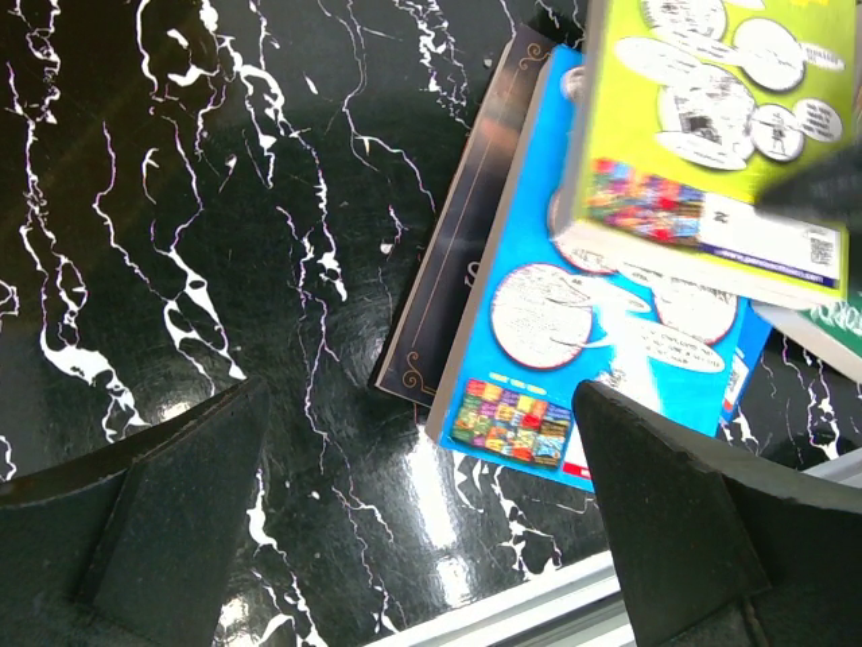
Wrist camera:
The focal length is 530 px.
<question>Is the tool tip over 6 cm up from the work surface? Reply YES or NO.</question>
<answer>YES</answer>
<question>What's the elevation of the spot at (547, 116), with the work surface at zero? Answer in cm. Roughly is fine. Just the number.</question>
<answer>6</answer>
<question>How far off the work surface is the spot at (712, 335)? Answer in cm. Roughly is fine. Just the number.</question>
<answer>6</answer>
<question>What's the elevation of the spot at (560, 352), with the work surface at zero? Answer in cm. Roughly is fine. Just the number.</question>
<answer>6</answer>
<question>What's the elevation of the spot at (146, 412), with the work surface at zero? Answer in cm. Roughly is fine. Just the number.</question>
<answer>0</answer>
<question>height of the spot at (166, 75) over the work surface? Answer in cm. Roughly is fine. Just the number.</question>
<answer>0</answer>
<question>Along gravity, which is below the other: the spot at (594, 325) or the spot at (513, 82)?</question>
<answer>spot at (513, 82)</answer>
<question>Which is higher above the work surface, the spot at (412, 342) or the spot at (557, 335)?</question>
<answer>spot at (557, 335)</answer>
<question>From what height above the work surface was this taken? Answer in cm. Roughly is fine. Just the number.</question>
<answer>28</answer>
